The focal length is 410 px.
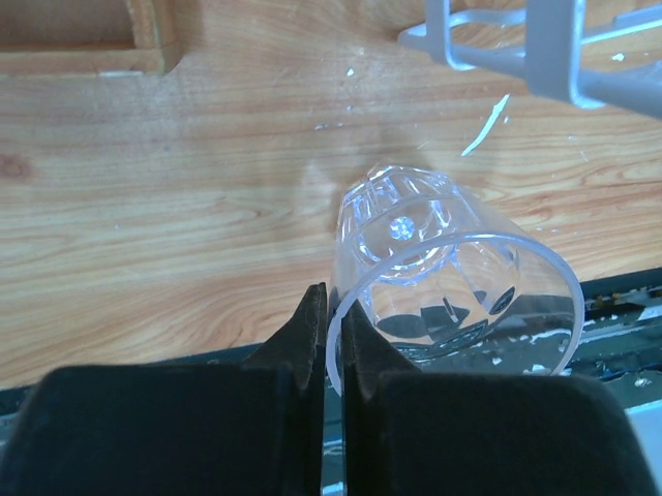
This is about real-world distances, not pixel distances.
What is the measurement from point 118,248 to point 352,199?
0.111m

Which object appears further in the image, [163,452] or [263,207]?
[263,207]

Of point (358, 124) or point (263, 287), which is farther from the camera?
point (263, 287)

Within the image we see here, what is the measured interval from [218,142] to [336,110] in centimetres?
5.3

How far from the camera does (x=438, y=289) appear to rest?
0.629 feet

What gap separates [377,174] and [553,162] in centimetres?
9.9

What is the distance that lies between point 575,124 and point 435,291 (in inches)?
4.51

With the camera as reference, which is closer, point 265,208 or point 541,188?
point 265,208

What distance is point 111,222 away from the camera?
17.9cm

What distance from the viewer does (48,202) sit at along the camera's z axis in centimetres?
16.8

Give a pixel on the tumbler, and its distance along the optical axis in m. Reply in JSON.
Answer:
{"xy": [445, 264], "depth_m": 0.191}

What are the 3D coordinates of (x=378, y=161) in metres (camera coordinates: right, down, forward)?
(0.019, -0.043, 0.192)

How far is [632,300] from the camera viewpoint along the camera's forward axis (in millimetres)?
300

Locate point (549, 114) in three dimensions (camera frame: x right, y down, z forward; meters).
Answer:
(0.106, -0.069, 0.199)

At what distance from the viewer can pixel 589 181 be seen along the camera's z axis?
0.740ft

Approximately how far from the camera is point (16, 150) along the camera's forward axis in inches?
6.16

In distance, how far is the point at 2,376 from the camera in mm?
206

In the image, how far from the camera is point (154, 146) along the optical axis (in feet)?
0.548
